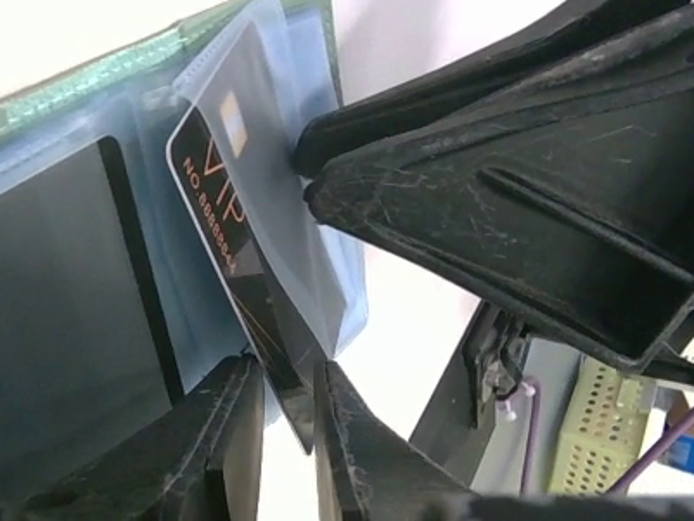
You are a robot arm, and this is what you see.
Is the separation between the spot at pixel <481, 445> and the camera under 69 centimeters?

Yes

